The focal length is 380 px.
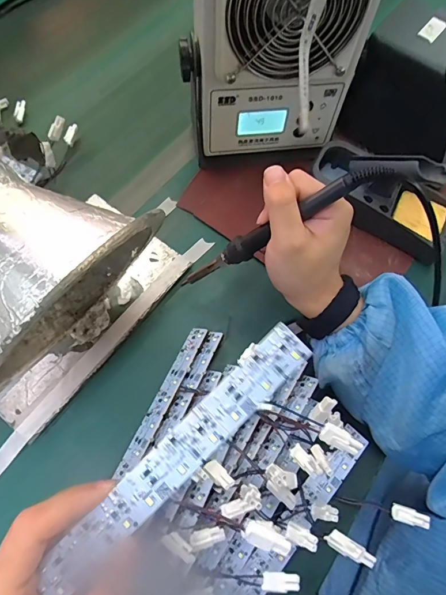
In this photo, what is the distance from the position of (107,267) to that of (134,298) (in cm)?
5.2

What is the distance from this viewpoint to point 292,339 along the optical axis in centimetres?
21.6

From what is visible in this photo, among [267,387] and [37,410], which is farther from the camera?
[37,410]

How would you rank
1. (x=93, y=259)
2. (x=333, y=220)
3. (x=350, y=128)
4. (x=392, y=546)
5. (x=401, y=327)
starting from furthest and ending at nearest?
(x=350, y=128) → (x=392, y=546) → (x=401, y=327) → (x=333, y=220) → (x=93, y=259)

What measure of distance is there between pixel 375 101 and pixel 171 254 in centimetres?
29.0

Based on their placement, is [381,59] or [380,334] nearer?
[380,334]

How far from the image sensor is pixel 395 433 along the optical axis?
0.318 meters

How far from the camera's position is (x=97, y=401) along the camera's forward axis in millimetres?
346

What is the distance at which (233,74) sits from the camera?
0.344 metres

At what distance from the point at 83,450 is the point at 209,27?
1.244ft

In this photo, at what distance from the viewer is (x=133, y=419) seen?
1.117ft

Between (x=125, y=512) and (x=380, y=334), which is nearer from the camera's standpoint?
(x=125, y=512)

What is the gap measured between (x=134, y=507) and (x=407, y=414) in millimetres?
219

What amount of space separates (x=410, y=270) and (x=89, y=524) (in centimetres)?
39.0

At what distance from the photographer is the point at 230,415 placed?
0.212 metres

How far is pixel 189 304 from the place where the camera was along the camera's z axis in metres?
0.385

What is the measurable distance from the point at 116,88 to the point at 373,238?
1.331 ft

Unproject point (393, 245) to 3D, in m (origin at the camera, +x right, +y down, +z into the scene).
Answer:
(0.192, -0.059, 0.425)

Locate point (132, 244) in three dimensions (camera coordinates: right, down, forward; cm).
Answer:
(-7.9, -4.6, 32.9)

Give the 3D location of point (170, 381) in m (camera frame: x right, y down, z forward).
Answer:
(-0.047, 0.076, 0.345)

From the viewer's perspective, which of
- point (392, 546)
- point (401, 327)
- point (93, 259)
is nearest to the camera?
point (93, 259)

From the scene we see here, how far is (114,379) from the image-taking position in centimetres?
35.4

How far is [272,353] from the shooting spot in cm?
21.5
